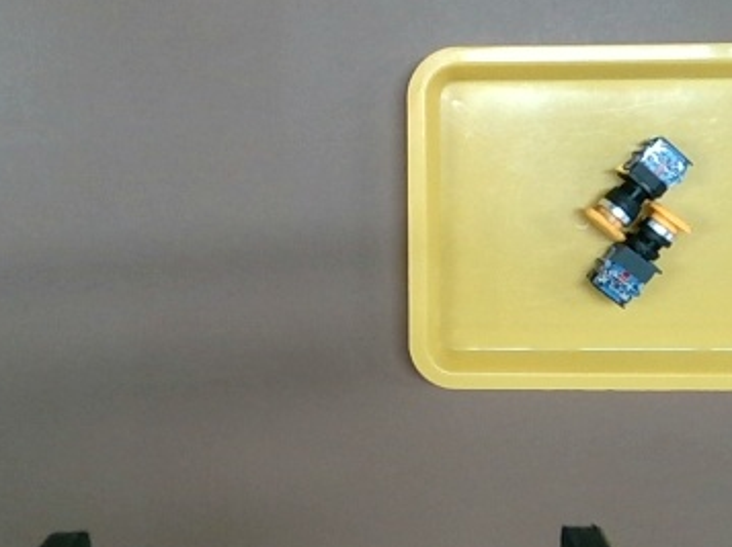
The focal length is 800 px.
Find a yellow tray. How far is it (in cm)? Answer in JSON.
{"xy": [519, 132], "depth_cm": 62.1}
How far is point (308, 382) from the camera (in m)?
0.66
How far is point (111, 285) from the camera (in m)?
0.66
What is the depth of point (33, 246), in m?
0.66
